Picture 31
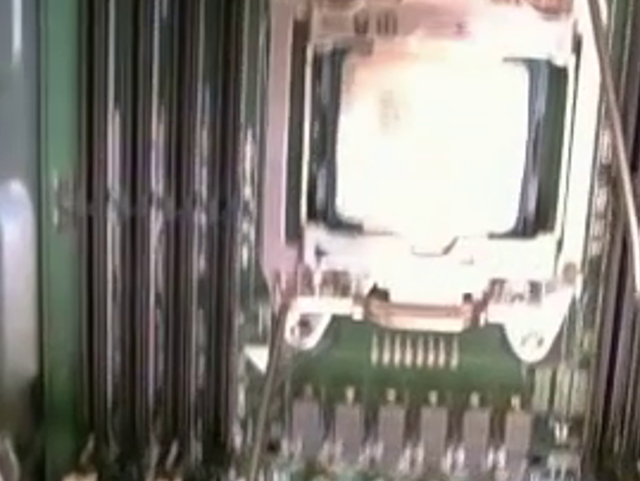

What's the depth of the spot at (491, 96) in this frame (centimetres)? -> 20.7 cm
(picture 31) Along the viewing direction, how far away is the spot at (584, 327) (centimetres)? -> 22.4 cm
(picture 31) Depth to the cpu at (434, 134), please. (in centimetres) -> 20.9 cm
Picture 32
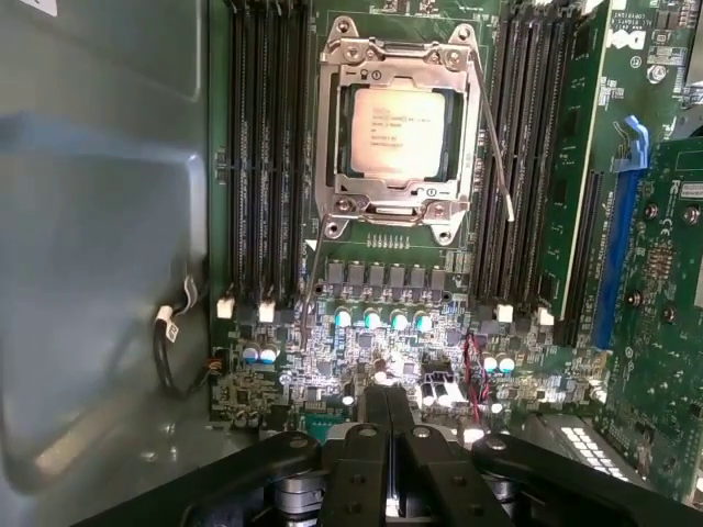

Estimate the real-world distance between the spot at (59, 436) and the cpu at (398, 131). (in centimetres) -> 17.1 cm
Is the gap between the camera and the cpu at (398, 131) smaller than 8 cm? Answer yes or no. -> no
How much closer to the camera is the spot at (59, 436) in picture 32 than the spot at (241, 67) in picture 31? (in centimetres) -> 9.4 cm
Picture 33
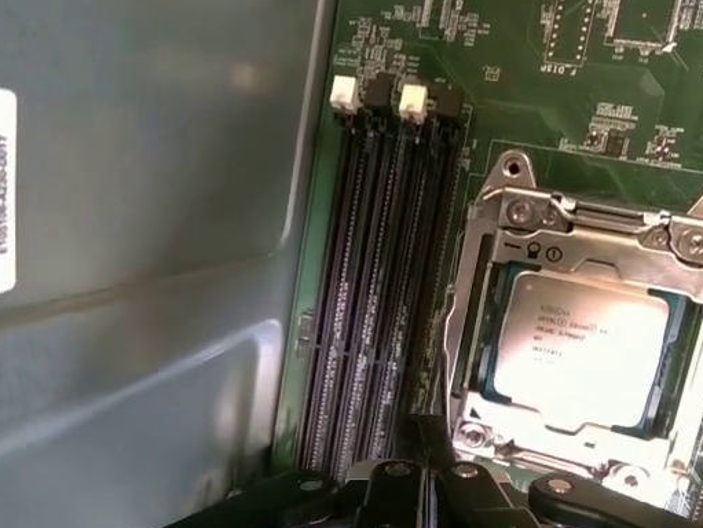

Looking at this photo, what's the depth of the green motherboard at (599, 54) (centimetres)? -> 14.6 cm
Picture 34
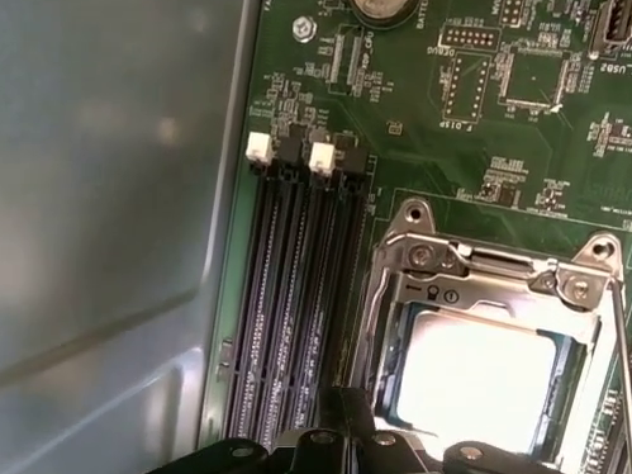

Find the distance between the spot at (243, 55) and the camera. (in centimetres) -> 16.6 cm
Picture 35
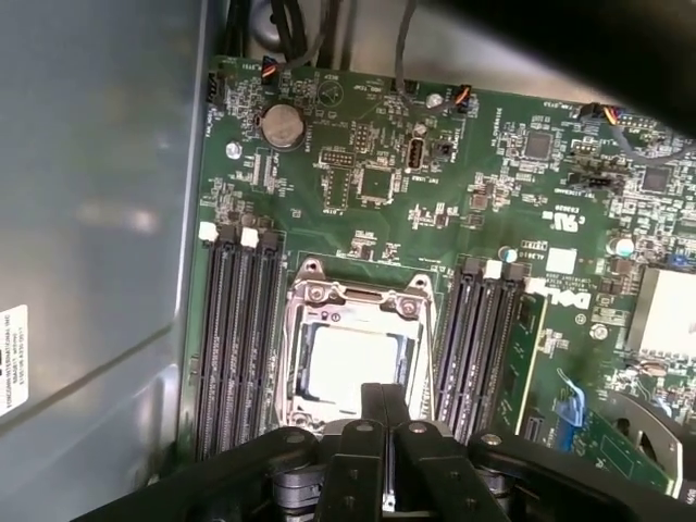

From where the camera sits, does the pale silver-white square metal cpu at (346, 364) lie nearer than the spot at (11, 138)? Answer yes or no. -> no
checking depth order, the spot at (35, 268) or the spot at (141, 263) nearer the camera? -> the spot at (35, 268)
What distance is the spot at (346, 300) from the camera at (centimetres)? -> 21.4 cm
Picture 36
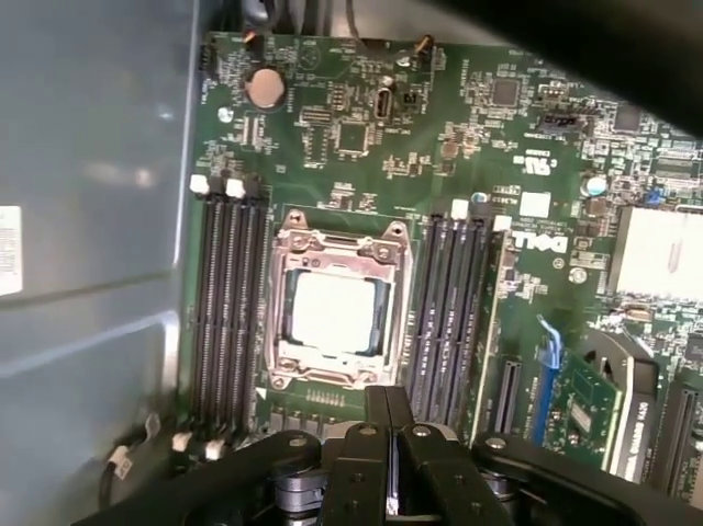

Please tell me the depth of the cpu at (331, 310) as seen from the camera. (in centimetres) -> 23.1 cm
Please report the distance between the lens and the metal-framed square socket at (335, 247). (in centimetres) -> 23.0 cm
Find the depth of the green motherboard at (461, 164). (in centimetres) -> 22.0 cm
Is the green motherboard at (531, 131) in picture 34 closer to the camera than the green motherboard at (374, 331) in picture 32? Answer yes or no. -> yes
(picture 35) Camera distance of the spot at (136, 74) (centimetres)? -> 15.3 cm
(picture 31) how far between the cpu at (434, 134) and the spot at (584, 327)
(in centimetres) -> 6.1 cm
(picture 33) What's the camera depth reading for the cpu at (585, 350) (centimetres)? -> 14.9 cm
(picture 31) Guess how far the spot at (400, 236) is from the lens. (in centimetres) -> 21.4 cm
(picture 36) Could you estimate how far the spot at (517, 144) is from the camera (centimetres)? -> 21.5 cm
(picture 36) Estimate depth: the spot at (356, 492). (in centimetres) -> 8.4 cm
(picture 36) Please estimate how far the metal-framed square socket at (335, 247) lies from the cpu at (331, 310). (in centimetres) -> 3.4 cm
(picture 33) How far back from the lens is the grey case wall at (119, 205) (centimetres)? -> 10.5 cm
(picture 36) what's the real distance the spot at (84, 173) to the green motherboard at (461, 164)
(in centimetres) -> 17.0 cm
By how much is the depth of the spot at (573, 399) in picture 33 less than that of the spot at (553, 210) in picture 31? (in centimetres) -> 6.3 cm
